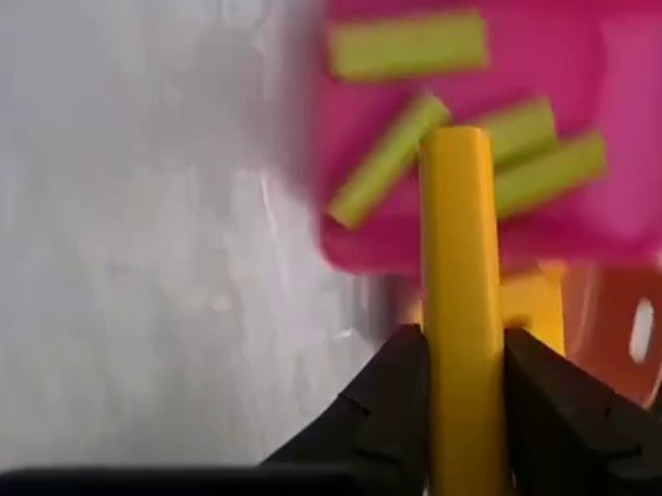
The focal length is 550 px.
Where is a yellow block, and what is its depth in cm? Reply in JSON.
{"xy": [461, 277], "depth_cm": 9.9}
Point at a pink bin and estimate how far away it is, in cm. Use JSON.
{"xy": [599, 46], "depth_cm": 30.3}
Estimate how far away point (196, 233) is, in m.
0.276
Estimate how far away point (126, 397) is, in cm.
29.2
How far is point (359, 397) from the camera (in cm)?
7.5
